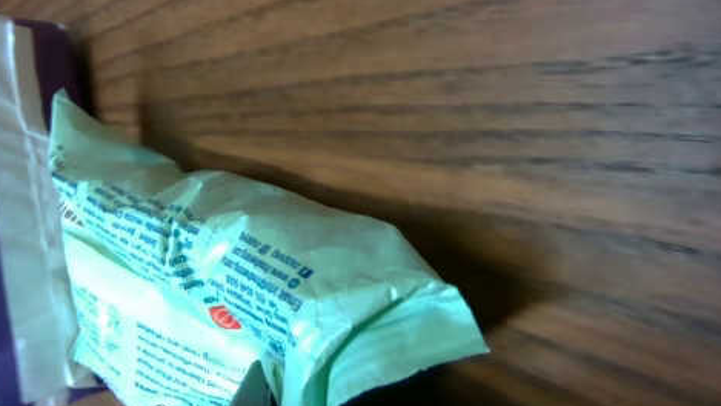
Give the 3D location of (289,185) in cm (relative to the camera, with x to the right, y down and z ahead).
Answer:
(-1.6, -0.4, 10.7)

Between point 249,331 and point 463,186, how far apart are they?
0.044 m

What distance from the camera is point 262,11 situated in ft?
0.343

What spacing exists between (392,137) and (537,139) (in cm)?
2.5

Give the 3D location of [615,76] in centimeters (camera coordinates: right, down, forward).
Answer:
(3.1, -1.6, 6.5)

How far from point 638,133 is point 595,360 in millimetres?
31

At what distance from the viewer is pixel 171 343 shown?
0.336 ft

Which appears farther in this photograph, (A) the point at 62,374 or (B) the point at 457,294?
(A) the point at 62,374

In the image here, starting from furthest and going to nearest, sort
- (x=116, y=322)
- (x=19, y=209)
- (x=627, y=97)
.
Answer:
(x=19, y=209) > (x=116, y=322) > (x=627, y=97)

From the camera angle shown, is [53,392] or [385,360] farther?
[53,392]

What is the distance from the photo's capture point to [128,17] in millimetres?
142

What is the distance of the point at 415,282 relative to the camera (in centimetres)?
7.2

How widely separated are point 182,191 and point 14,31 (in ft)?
0.312

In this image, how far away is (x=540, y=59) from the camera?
0.070m

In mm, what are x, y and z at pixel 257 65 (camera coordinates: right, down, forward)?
(-23, -30, 108)

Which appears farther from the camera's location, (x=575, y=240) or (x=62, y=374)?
(x=62, y=374)

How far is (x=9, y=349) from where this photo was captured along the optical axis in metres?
0.141

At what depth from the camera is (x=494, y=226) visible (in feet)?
0.258

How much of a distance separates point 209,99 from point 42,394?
0.110 meters

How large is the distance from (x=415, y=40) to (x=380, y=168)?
0.022 m

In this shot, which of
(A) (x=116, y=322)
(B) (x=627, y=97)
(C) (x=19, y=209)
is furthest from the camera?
(C) (x=19, y=209)

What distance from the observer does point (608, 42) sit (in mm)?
65

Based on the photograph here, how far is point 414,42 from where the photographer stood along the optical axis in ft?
0.271
